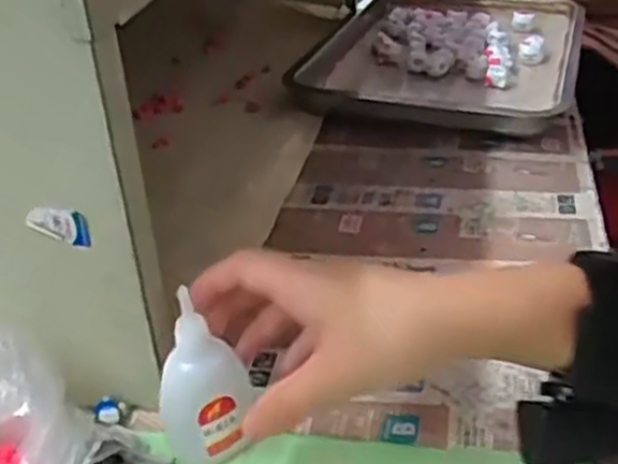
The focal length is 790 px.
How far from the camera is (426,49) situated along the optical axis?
0.800m

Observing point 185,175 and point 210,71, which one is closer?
point 185,175

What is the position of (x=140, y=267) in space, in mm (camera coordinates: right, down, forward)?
(-80, 16, 398)

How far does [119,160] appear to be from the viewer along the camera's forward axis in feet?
1.211

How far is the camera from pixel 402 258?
0.538 metres

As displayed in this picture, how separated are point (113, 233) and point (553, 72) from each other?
49.2 centimetres

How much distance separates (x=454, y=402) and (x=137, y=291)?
0.574 ft

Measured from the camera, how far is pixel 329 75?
73.5 cm

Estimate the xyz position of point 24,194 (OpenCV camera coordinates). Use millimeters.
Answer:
(-139, -19, 412)

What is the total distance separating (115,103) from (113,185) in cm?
4.1

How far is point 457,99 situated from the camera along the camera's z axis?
27.93 inches

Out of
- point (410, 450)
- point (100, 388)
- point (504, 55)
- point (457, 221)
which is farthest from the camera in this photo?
point (504, 55)

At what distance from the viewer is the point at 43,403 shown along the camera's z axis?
40.6 cm

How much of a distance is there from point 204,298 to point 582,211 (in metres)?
0.294

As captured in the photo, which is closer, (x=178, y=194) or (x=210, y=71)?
(x=178, y=194)

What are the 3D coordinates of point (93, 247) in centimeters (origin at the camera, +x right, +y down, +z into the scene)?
(-10.2, 0.6, 39.8)

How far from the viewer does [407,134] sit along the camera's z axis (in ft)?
2.152

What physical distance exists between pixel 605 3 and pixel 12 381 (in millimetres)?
690

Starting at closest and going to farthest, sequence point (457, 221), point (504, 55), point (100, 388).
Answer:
1. point (100, 388)
2. point (457, 221)
3. point (504, 55)

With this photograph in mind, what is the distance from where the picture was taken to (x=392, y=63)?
31.29 inches

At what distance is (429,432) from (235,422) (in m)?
0.099

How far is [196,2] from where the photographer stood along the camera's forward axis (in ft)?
2.932
